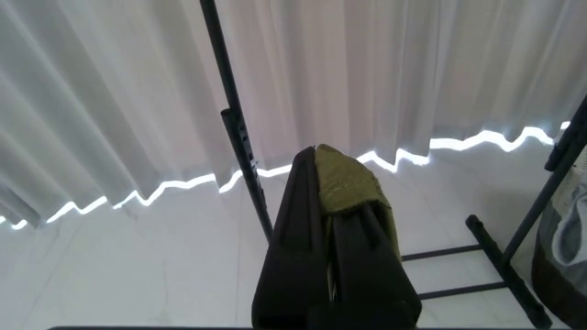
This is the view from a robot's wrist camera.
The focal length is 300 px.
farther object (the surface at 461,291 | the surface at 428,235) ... surface at 428,235
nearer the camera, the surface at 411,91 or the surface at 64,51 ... surface at 64,51
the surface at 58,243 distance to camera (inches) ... 51
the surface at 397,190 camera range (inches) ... 51
